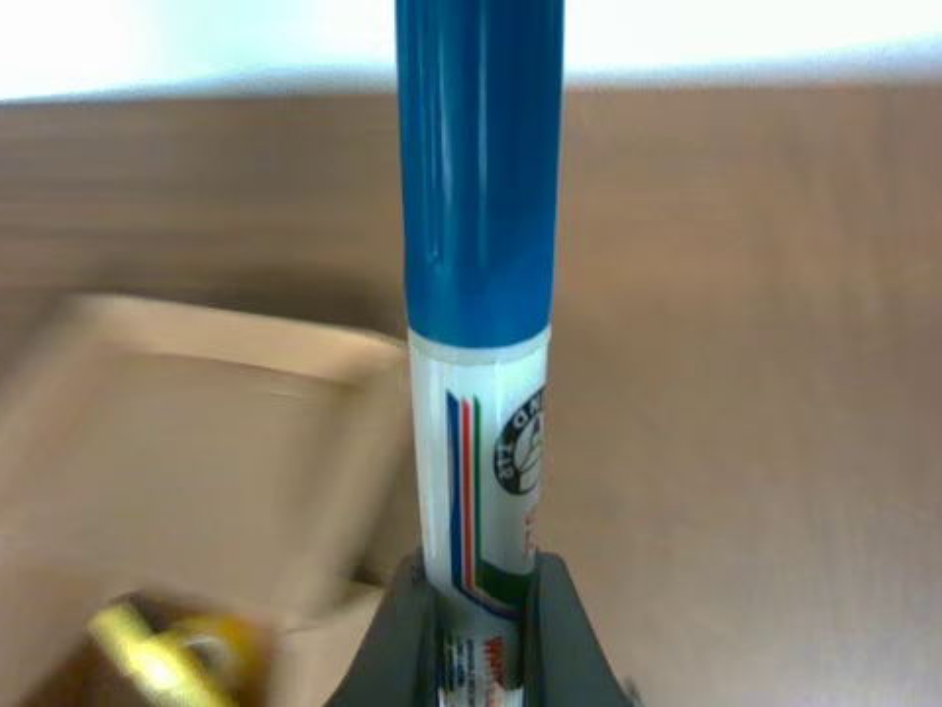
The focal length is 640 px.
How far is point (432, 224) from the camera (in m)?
0.062
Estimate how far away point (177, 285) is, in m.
0.447
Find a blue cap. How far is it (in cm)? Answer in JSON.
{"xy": [479, 46], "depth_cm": 5.5}
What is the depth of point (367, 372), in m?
0.374
